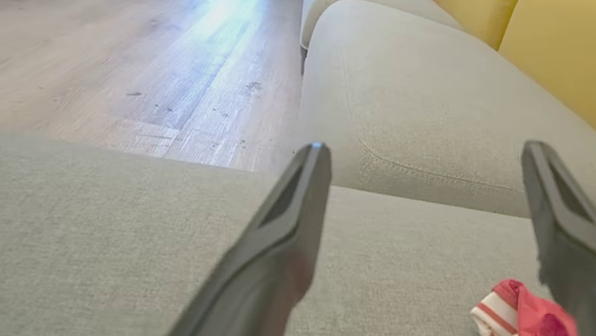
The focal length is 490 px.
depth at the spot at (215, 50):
182.1 cm.
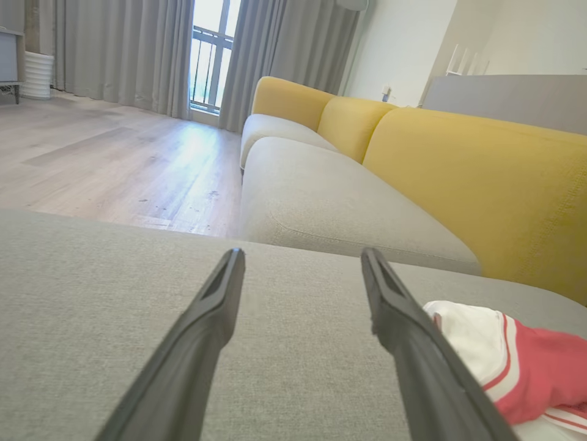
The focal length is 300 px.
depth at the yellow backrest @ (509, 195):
72.8 cm.
